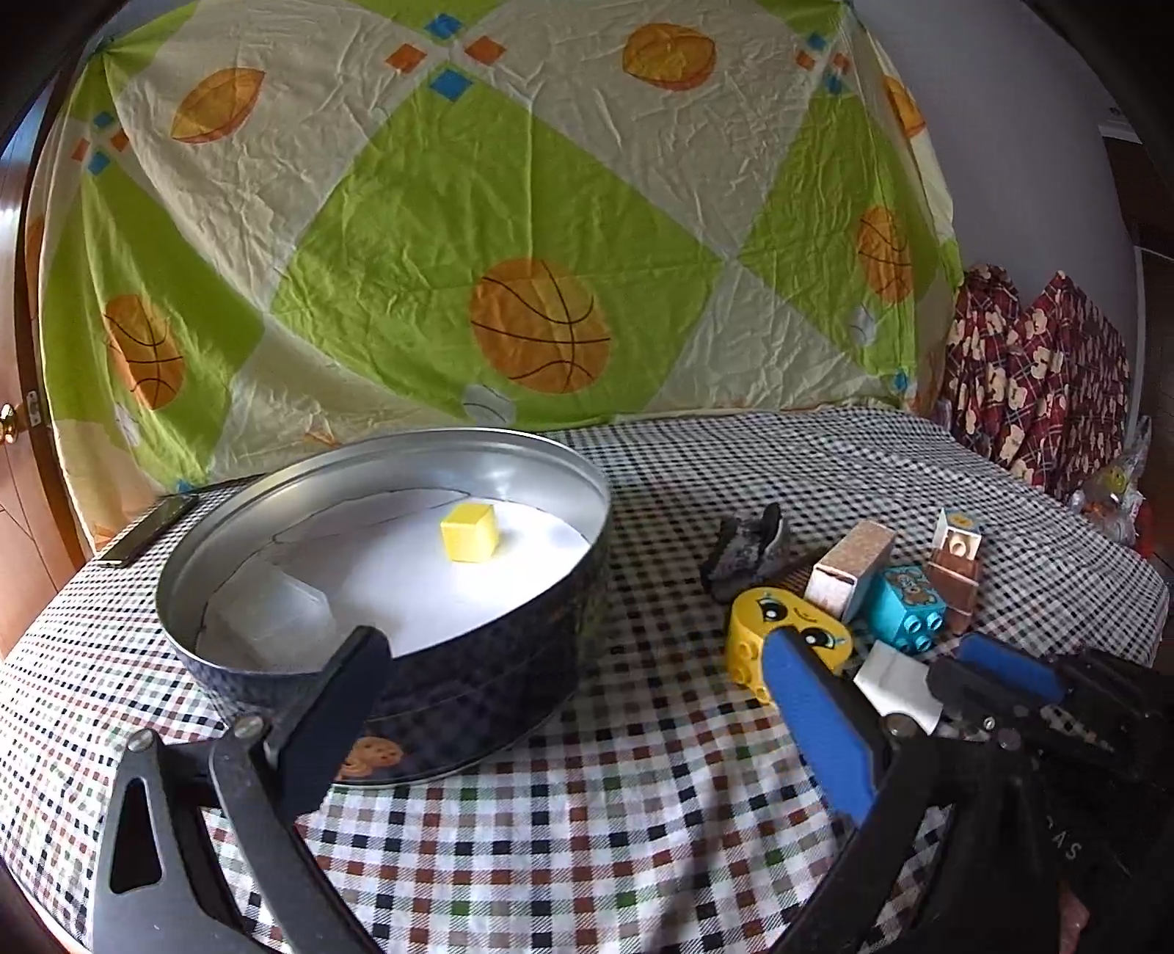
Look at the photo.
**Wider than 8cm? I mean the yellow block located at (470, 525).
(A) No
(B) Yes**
(A) No

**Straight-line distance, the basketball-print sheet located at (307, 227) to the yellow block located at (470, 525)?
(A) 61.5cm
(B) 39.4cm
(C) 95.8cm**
(B) 39.4cm

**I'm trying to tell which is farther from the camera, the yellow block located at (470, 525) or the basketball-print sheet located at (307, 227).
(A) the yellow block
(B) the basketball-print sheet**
(B) the basketball-print sheet

